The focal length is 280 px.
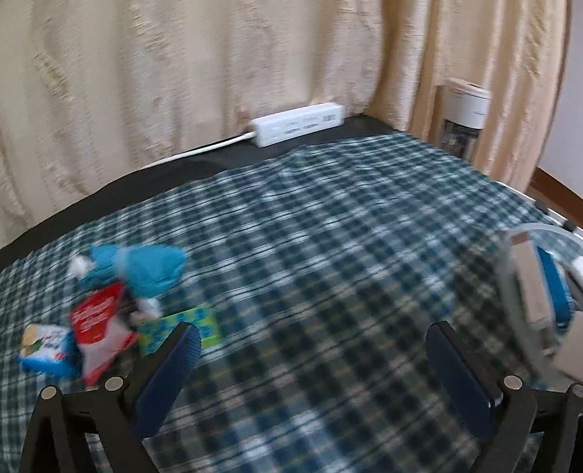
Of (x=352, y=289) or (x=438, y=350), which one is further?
(x=352, y=289)

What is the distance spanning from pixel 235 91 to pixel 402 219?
330 millimetres

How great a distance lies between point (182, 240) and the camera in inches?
11.18

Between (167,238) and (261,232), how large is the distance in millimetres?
107

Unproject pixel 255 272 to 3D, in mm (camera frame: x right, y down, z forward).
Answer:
(-33, 32, 246)

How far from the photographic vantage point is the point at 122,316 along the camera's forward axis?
0.194 m

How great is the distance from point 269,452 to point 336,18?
1.826 ft

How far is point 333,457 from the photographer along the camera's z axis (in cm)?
12.7

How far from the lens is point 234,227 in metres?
0.294

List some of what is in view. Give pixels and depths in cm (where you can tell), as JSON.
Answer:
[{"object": "red packet", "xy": [100, 323], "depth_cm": 18.1}, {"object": "white box", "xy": [533, 288], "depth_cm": 14.5}, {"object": "white power strip", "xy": [298, 124], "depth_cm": 46.6}, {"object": "blue cloth pouch", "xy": [143, 265], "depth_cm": 20.5}, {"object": "green box", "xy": [207, 327], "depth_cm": 20.4}, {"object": "blue-white packet", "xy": [46, 348]}]

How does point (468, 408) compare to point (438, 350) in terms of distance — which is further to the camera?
point (438, 350)

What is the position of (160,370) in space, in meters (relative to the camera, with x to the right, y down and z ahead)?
(-0.043, 0.042, 0.074)

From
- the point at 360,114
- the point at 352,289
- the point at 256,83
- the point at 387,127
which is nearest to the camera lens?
the point at 352,289

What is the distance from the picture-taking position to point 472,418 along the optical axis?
0.057 metres

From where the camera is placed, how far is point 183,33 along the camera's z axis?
0.981ft

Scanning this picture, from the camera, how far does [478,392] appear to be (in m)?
0.057

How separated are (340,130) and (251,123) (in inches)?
6.65

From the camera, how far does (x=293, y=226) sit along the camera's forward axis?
0.291 metres
